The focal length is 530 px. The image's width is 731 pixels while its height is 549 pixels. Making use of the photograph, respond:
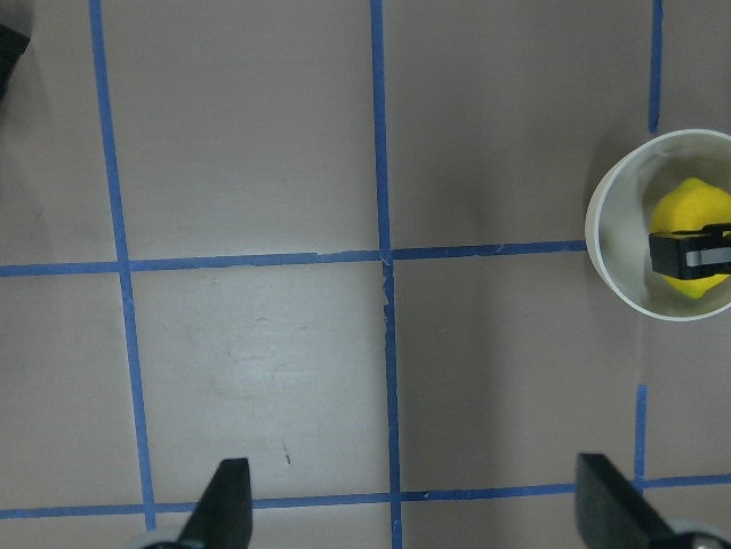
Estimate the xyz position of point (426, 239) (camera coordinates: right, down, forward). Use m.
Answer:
(0.053, -0.034, 0.480)

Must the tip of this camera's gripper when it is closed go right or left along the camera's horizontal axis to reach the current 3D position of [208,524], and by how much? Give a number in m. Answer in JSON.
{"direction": "left", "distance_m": 0.047}

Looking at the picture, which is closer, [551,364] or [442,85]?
[442,85]

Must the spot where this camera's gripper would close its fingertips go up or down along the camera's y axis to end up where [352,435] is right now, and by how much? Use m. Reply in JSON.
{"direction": "down", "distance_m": 0.094}

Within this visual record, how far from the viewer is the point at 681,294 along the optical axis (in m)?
0.456

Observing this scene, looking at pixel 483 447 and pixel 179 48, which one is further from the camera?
pixel 483 447

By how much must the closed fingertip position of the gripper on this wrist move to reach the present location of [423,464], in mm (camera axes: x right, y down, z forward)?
(40, 124, 352)

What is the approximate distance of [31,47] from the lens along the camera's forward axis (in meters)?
0.452

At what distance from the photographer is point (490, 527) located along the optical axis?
0.523 m

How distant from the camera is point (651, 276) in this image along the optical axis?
480 millimetres

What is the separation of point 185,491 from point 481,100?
18.02 inches

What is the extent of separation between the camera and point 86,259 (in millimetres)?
479

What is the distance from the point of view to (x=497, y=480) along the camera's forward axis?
0.516m

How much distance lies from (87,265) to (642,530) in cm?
48.7

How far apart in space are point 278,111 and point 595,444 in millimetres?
430

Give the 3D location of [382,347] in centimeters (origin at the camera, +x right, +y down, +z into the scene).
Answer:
(1.3, 6.6, 49.4)

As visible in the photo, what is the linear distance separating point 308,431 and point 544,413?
225 millimetres

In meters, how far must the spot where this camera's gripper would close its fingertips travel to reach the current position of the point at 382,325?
0.331

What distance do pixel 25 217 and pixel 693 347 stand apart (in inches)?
24.62

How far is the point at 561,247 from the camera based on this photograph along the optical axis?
48.2 cm

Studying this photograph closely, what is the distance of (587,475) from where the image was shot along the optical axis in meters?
0.136

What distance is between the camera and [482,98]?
1.518 feet

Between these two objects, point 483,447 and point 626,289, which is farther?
point 483,447

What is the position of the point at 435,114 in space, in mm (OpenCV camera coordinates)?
(59, -142, 464)

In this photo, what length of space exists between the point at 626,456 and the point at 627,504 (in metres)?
0.459
